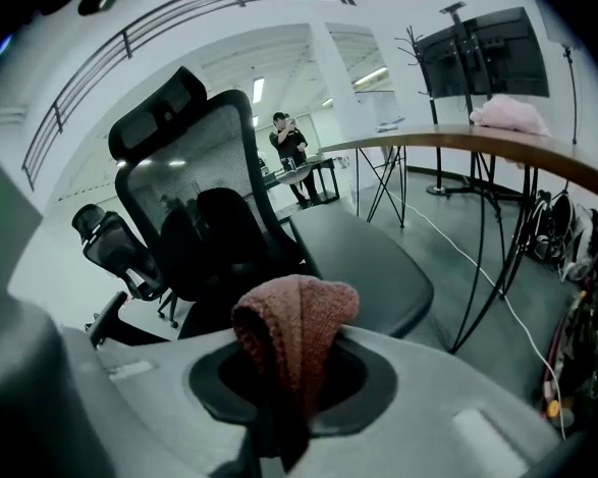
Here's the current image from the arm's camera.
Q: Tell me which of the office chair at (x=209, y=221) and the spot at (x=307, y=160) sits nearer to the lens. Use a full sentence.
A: Checking the office chair at (x=209, y=221) against the spot at (x=307, y=160), the one with less depth is the office chair at (x=209, y=221).
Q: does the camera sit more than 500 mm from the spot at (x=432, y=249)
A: Yes.
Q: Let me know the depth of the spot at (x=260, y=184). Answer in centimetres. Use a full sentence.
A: The camera sees the spot at (x=260, y=184) at a depth of 39.0 cm.
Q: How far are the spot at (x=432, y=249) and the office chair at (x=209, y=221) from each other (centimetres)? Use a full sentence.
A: From the spot at (x=432, y=249) to the office chair at (x=209, y=221) it is 121.4 cm.
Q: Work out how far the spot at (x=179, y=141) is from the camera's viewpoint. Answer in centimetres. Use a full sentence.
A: Seen from the camera, the spot at (x=179, y=141) lies at a depth of 32.9 cm.
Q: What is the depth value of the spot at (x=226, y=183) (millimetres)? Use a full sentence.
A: In camera coordinates, the spot at (x=226, y=183) has a depth of 381 mm.
